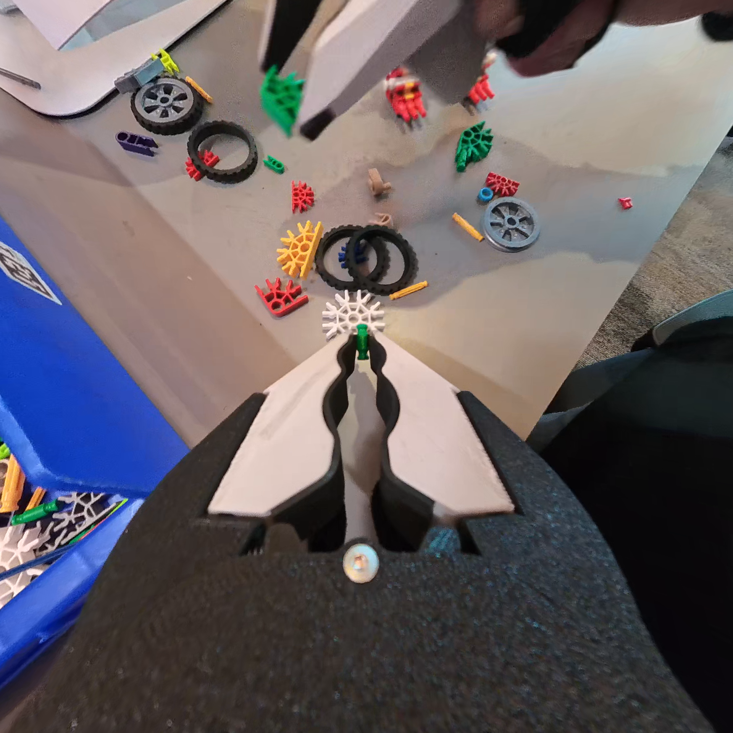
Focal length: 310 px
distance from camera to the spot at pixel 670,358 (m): 0.199
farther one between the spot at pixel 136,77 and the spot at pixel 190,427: spot at pixel 136,77
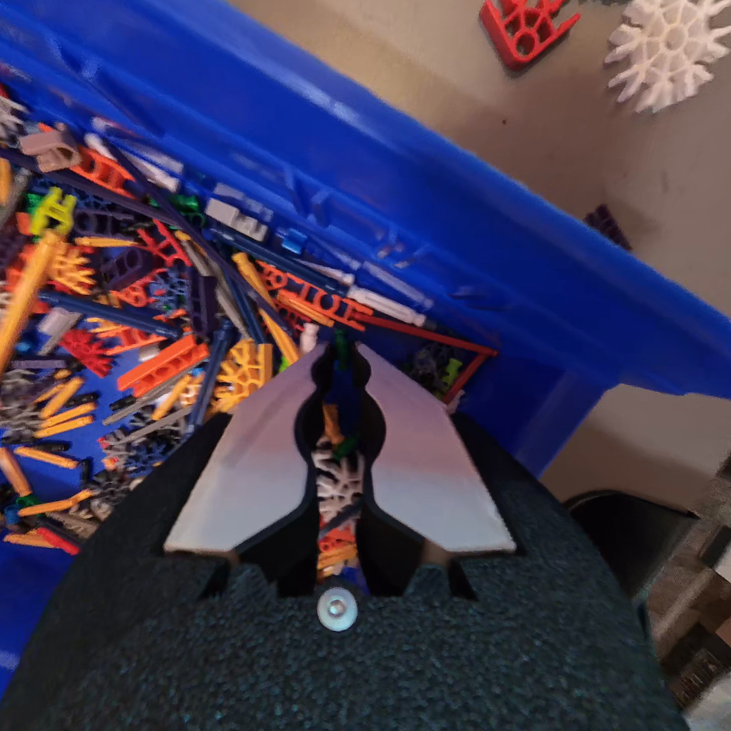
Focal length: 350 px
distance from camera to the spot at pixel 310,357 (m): 0.119
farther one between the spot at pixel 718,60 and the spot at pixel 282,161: spot at pixel 718,60
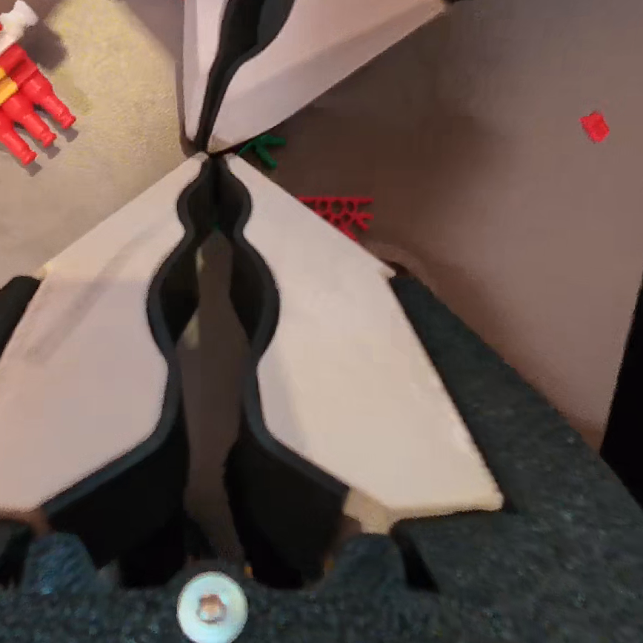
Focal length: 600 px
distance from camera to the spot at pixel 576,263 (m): 0.201
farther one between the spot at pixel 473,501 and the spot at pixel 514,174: spot at pixel 514,174
